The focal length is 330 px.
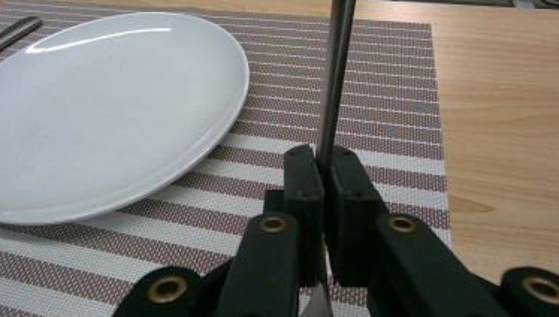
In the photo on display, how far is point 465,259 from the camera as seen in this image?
0.506 feet

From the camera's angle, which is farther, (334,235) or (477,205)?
(477,205)

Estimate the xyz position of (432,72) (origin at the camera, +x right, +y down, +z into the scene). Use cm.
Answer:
(11.4, -6.4, 23.6)

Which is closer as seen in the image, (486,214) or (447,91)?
(486,214)

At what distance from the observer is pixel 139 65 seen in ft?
0.86

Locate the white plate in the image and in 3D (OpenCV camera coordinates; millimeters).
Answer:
(100, 100), at (-130, -42, 239)

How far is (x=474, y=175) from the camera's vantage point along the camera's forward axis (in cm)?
18.1

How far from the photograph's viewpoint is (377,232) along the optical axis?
0.07 metres

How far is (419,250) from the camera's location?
0.204 ft

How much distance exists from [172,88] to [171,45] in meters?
0.05

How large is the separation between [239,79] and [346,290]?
0.487 ft

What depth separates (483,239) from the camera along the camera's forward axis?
0.16 metres

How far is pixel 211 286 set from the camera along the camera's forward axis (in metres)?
0.07

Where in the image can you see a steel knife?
(340, 57)

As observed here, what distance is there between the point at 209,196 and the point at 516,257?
6.28 inches

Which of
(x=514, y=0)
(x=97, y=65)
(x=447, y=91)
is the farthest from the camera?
(x=514, y=0)

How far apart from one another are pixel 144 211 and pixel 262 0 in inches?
9.36

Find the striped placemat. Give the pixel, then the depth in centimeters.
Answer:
(392, 72), 23.9 centimeters

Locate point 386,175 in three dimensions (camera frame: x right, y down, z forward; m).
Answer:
(0.062, 0.010, 0.186)

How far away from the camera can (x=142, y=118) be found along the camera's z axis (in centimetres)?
22.5
